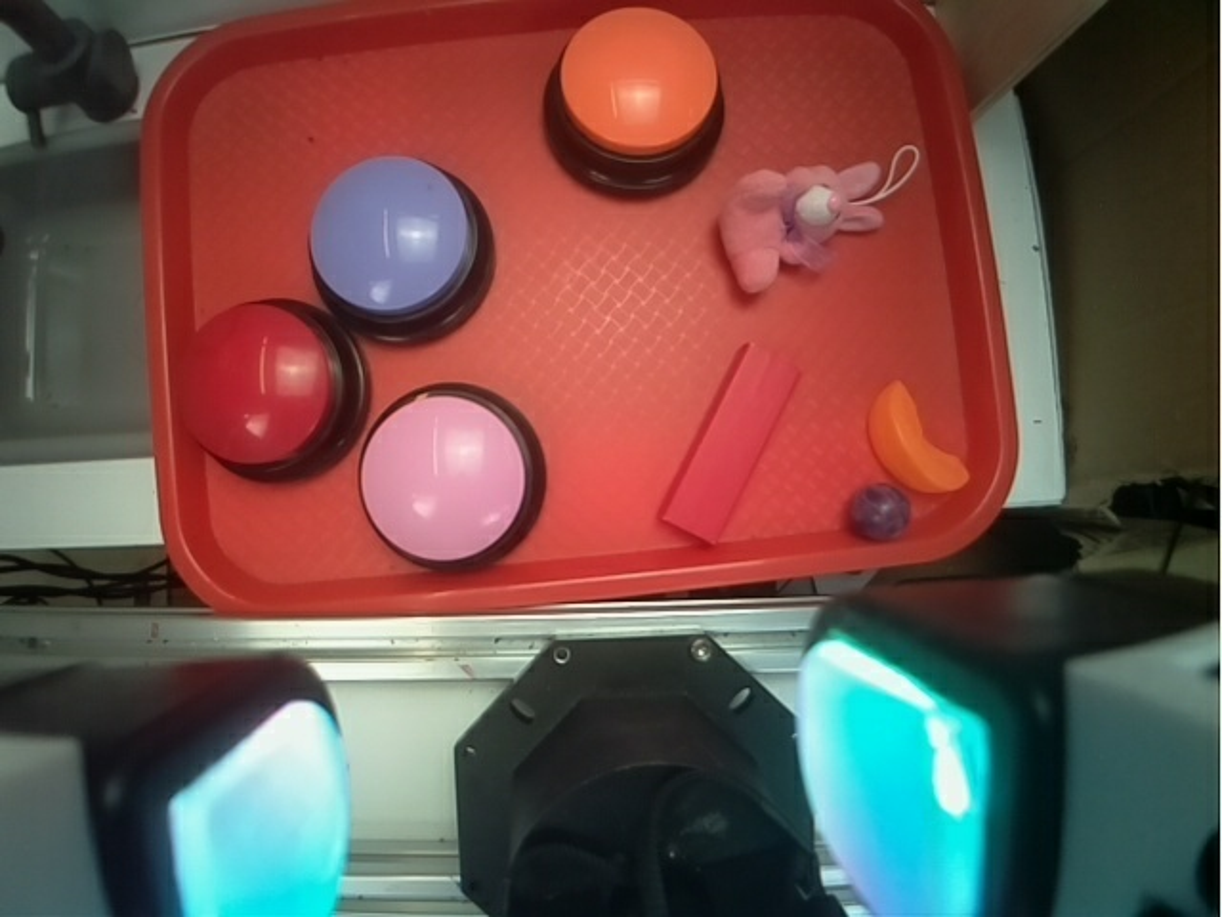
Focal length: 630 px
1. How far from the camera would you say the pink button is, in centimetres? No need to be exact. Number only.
27
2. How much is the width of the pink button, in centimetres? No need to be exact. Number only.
8
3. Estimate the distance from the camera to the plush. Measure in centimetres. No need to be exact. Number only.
28
